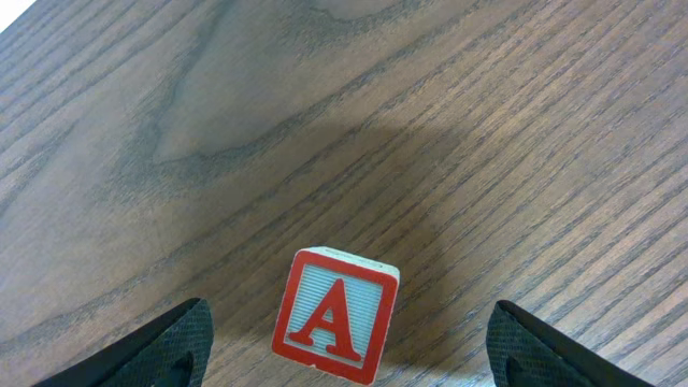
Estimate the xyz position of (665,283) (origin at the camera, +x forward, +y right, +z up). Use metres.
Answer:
(0.111, 0.102, -0.029)

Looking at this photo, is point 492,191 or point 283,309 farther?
point 492,191

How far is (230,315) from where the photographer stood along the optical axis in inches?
5.12

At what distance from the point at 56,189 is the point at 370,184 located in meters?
0.135

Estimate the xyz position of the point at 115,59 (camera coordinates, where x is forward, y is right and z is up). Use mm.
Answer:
(153, -103, 60)

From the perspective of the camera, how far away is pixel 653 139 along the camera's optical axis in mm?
117

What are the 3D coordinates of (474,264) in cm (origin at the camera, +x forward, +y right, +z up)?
(12.0, 4.4, -2.4)

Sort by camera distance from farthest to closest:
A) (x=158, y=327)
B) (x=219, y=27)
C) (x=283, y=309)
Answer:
(x=219, y=27)
(x=283, y=309)
(x=158, y=327)

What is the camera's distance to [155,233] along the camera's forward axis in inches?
5.47

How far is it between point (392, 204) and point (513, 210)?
0.042 m

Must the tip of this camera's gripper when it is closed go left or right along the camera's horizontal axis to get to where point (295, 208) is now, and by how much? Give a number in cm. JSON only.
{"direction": "left", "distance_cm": 1.9}

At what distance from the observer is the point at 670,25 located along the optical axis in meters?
0.121

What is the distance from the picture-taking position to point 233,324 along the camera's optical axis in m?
0.130

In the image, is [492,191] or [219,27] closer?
[492,191]

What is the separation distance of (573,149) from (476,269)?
5.4 cm

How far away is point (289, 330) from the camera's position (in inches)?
3.71

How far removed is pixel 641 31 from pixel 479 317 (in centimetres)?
11.6

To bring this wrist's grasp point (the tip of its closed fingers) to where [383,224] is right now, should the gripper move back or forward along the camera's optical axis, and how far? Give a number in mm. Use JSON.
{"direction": "forward", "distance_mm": 31}

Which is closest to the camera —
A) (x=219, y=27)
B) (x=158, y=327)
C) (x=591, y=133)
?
(x=158, y=327)

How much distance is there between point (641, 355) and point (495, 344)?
58 mm

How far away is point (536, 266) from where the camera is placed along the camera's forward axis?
0.384 ft

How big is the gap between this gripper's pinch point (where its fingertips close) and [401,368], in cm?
4.0

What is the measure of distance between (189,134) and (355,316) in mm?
101

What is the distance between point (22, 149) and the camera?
0.505 feet

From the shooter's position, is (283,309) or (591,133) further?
(591,133)

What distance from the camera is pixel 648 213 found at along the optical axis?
0.114 metres

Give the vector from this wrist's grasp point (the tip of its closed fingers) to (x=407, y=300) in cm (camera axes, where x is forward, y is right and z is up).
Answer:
(2.7, 2.2, -0.3)
